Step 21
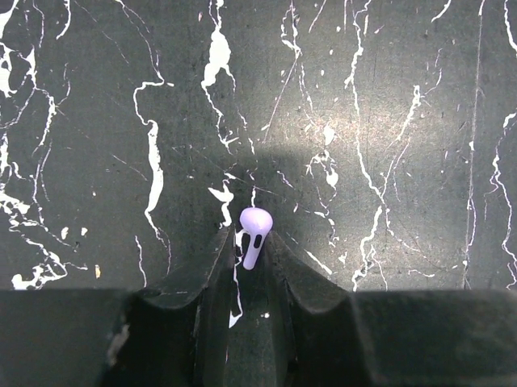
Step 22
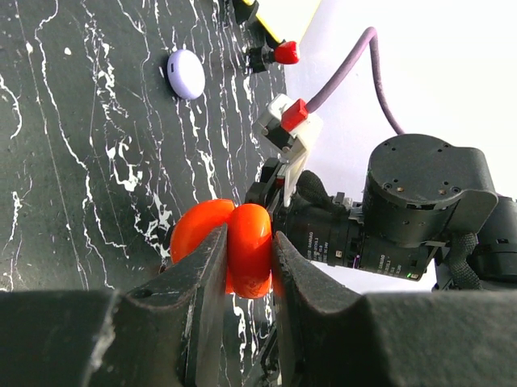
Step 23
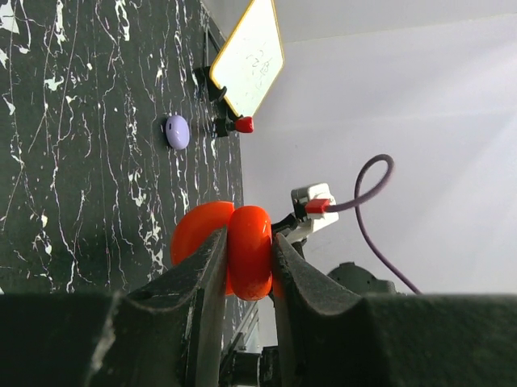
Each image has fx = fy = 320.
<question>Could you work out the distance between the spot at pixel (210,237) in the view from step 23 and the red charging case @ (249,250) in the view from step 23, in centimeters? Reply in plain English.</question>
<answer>Straight line: 1.8cm.</answer>
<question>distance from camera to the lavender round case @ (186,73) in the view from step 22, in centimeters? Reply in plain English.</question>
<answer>The camera is 31.1cm from the lavender round case @ (186,73) in the view from step 22.</answer>
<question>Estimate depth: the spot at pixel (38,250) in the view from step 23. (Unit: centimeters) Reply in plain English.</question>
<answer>I'd say 23.0cm.</answer>
